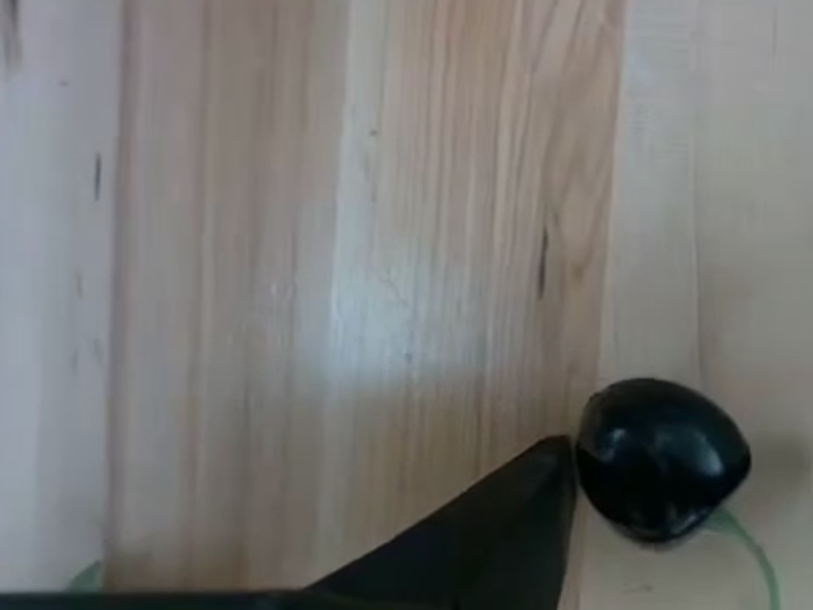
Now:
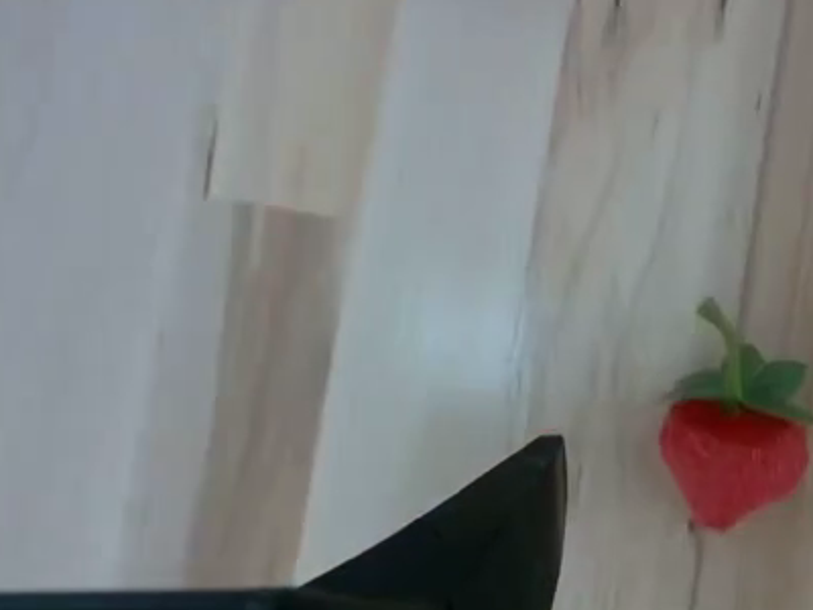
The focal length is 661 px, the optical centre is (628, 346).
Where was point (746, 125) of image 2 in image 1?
[82, 207]
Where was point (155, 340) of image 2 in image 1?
out of view
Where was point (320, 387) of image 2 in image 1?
out of view
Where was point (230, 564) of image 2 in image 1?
out of view
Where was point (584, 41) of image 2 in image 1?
out of view
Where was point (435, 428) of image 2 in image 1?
out of view
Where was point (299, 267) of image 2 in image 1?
out of view
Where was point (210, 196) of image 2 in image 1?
out of view
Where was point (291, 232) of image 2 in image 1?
out of view
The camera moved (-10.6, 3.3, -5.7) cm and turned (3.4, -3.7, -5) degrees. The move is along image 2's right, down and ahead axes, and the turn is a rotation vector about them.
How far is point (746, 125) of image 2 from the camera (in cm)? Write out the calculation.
Match in image 1: (82, 207)
Lens distortion: too large to triangulate
Estimated depth ≈ 16.6 cm
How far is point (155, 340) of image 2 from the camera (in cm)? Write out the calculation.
Match in image 1: out of view, so can't triangulate
Estimated depth ≈ 16.3 cm
